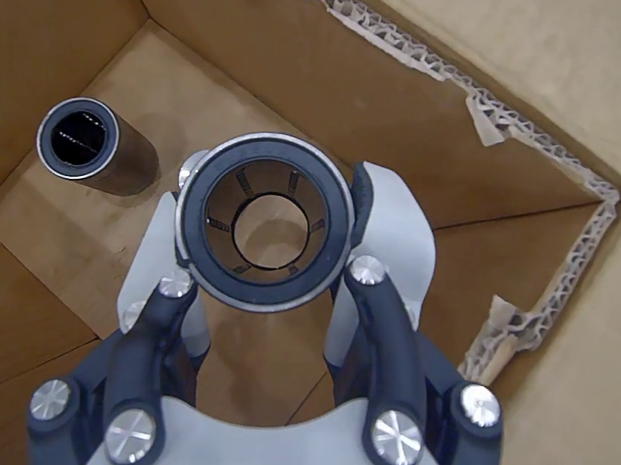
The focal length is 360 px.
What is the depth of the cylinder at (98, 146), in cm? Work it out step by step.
Physical span ≈ 4.7 cm
Edges: (86, 185), (111, 110)
Apparent span = √((111 - 86)² + (185 - 110)²) = 79 px
Depth = focal length × physical span / apparent span = 360 × 4.7 / 79 = 21.4 cm
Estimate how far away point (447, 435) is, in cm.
6.5
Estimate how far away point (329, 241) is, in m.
0.092
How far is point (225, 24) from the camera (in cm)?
20.6
